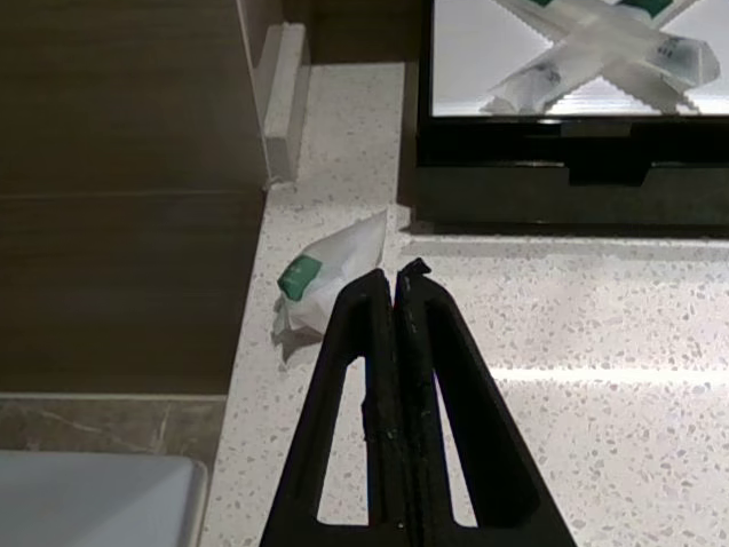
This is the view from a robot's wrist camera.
farther from camera: the spot at (579, 111) or the spot at (572, 404)? Answer in a sentence. That's the spot at (579, 111).
is the camera less than 90 centimetres away from the spot at (279, 418)
(yes/no) yes
Compare the spot at (358, 248) with the spot at (294, 163): which one is closer to the camera? Answer in a sentence. The spot at (358, 248) is in front.
Compute the depth of the spot at (60, 217) in camera coordinates. Answer in a sentence. That's 54.5 centimetres.
Give the depth of the spot at (620, 9) relative to the camera. Tell me briefly. Depth: 49.7 centimetres.
